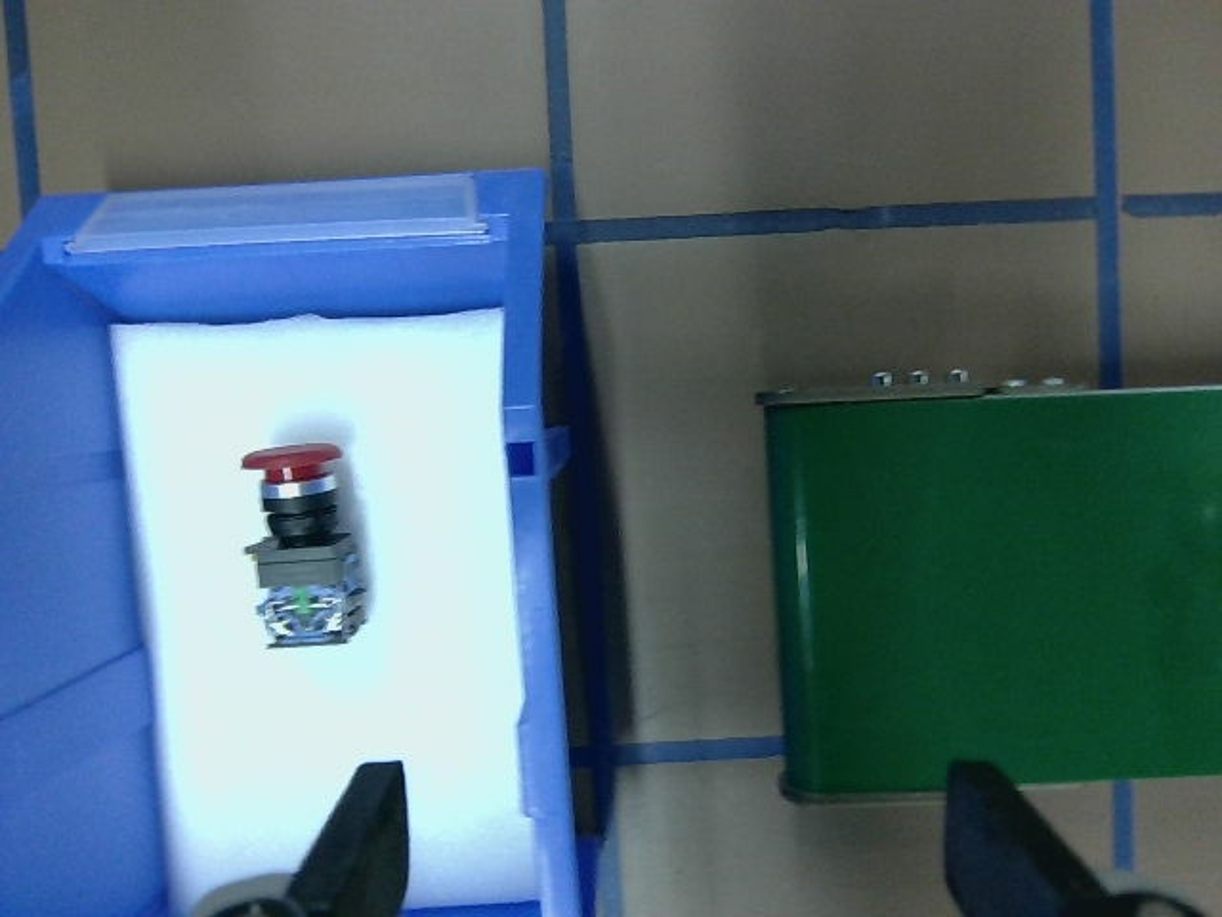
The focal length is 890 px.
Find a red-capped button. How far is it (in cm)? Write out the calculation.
Position in the image: (281, 463)
Opposite edges: (249, 468), (338, 458)
Size in the image = sqrt((338 - 249)^2 + (468 - 458)^2) = 90 px
True size: about 3.3 cm
Distance = focal length * true size / size in the image = 890 * 3.3 / 90 = 32.6 cm
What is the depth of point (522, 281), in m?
0.30
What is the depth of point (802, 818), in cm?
41.4
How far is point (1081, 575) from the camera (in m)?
0.34
